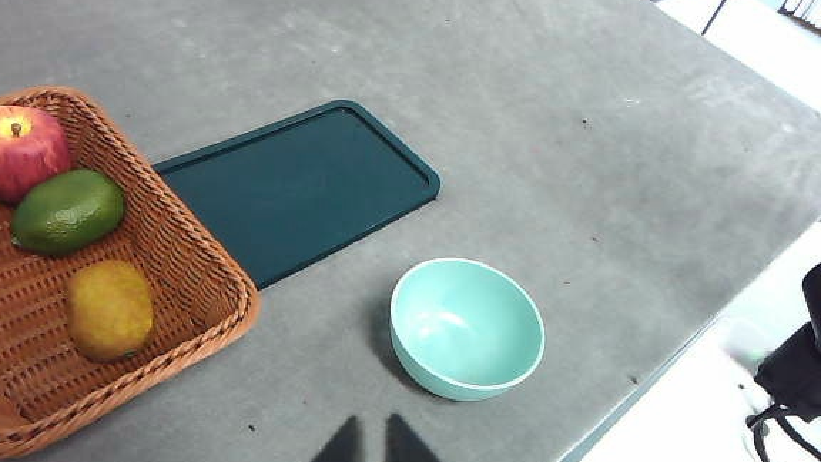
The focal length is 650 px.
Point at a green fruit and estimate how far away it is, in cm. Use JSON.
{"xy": [74, 207], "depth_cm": 47.5}
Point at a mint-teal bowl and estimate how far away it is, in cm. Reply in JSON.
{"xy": [468, 334], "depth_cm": 52.8}
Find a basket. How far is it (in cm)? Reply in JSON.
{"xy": [12, 385], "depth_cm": 43.1}
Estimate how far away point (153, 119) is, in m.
0.64
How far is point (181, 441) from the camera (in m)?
0.44
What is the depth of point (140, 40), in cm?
70.8
